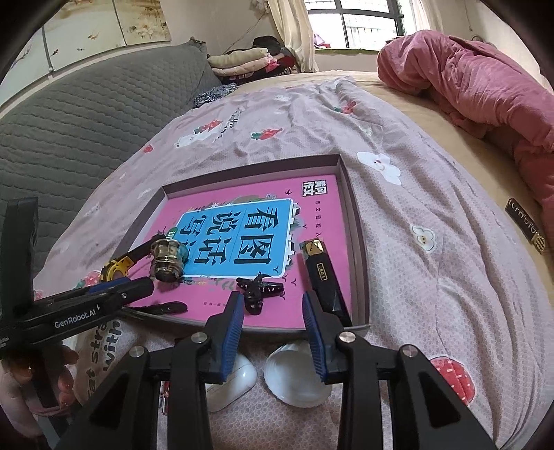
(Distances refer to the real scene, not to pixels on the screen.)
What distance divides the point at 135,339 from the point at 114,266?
93 millimetres

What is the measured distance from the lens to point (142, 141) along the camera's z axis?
0.78 meters

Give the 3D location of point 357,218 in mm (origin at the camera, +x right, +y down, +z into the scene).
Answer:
(74, -21, 181)

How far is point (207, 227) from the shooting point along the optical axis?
0.27m

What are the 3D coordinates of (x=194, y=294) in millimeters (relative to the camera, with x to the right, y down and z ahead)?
(-81, 52, 199)

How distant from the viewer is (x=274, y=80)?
3.924ft

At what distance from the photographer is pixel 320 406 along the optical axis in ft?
0.39

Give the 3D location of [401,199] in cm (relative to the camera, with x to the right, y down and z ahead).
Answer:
(15.4, -5.2, 22.3)

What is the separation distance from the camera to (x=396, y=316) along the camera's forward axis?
0.14 m

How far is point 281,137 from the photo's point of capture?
1.345 ft

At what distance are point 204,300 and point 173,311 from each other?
0.03 m

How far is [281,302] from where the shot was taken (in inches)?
6.84

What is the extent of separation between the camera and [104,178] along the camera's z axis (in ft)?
1.96

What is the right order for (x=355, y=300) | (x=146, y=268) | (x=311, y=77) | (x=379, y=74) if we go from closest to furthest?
(x=355, y=300), (x=146, y=268), (x=379, y=74), (x=311, y=77)

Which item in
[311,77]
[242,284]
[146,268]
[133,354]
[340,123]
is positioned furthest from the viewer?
[311,77]

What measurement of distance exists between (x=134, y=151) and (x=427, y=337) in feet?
3.55

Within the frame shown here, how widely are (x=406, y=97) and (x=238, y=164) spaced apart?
0.73 metres

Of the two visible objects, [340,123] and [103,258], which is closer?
[103,258]

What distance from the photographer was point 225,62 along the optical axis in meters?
1.29

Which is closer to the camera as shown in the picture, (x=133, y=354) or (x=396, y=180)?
(x=133, y=354)

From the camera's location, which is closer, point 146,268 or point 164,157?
point 146,268

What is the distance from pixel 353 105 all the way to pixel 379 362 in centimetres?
58.4

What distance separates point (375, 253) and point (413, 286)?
0.154 feet
